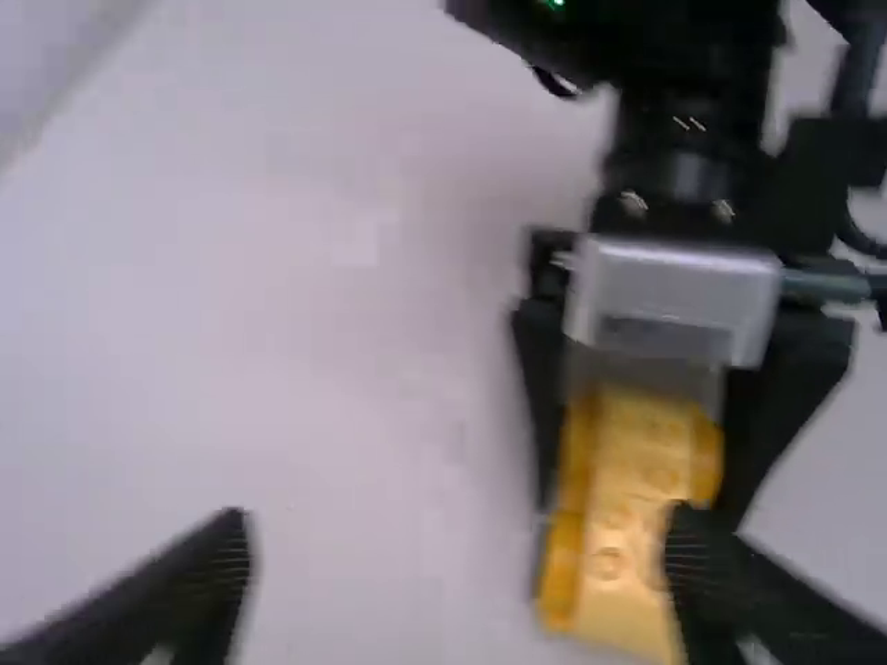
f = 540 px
remaining gripper advance to the studded yellow block (millimeters): 74
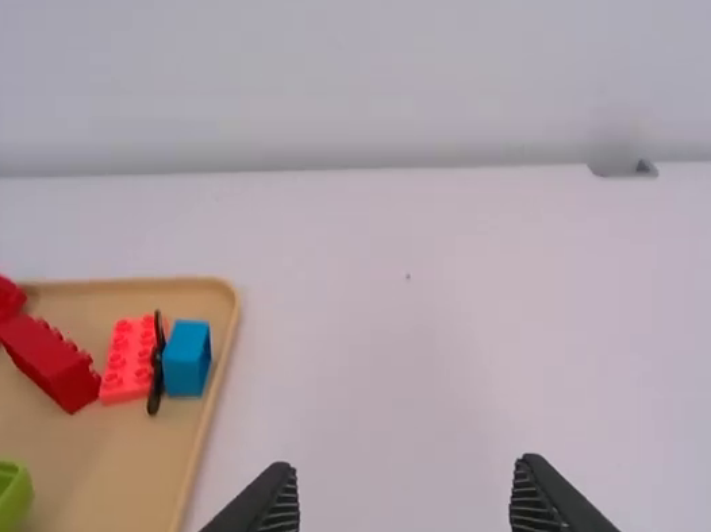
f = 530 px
remaining gripper advance to the block at (189, 343) (millimeters): 183
